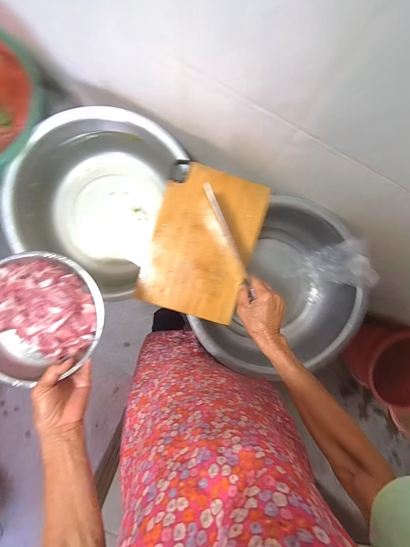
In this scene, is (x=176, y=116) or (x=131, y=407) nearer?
(x=131, y=407)

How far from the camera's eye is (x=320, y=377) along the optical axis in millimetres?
1239

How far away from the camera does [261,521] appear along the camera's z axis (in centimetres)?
15.0

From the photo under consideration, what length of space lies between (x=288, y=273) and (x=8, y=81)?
29.30 inches

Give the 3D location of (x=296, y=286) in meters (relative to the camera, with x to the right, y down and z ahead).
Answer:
(0.262, 0.039, 0.702)

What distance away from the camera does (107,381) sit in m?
1.199

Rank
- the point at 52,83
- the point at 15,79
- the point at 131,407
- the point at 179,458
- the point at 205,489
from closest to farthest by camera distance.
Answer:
1. the point at 205,489
2. the point at 179,458
3. the point at 131,407
4. the point at 15,79
5. the point at 52,83

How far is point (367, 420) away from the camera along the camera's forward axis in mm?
1265

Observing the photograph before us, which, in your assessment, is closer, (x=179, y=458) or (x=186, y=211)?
(x=179, y=458)

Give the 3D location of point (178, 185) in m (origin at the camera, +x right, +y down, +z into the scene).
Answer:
(-0.059, -0.196, 0.544)

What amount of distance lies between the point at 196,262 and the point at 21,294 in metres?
0.325

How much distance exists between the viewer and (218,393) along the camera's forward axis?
0.359 metres

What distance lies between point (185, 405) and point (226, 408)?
0.205ft

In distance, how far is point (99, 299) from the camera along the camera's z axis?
391 mm

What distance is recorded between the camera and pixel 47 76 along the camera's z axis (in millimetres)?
612

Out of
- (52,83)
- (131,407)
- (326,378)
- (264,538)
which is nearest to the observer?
(264,538)

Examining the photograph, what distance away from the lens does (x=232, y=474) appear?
20.6 cm

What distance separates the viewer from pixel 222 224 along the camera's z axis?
43.9 cm

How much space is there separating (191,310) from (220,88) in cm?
41.1

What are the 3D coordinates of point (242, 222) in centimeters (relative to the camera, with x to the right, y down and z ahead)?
(8.4, -11.6, 55.2)

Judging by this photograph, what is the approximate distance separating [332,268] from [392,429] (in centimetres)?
116.6

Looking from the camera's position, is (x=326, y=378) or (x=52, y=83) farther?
(x=326, y=378)

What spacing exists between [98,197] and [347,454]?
0.703 m
